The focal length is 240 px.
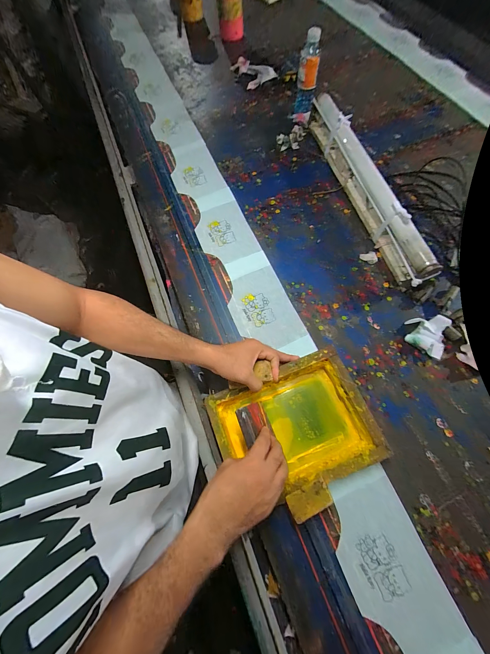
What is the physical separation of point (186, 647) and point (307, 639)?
136.0cm

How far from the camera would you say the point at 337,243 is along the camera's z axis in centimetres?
60.5

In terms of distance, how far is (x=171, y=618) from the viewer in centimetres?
26.1

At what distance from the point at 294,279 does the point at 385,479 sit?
0.430 meters

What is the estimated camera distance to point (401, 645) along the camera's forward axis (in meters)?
0.356

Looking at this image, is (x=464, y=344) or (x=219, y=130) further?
(x=219, y=130)

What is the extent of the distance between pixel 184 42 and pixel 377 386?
1556 mm

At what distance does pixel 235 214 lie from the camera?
0.654 m

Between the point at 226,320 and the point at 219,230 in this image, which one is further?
the point at 219,230

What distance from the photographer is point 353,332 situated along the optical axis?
0.524m

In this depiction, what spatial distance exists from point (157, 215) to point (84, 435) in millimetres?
633

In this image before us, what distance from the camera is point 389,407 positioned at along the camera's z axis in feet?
1.541

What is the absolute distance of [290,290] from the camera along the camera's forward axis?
0.565 meters

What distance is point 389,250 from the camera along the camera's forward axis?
0.576 metres

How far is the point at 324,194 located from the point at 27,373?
740mm

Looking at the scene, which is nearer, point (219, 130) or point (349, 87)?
point (219, 130)

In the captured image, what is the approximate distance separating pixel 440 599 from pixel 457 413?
0.937ft

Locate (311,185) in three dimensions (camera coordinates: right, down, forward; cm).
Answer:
(18.7, -40.0, 68.6)

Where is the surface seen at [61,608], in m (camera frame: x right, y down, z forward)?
(-0.135, 0.206, 0.178)

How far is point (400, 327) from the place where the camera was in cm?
52.1

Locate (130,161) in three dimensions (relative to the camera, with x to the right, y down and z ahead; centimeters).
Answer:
(-38.2, -55.2, 81.0)

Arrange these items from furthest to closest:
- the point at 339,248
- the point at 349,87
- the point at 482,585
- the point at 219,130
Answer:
the point at 349,87, the point at 219,130, the point at 339,248, the point at 482,585

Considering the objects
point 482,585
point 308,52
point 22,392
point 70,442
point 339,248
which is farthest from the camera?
point 308,52
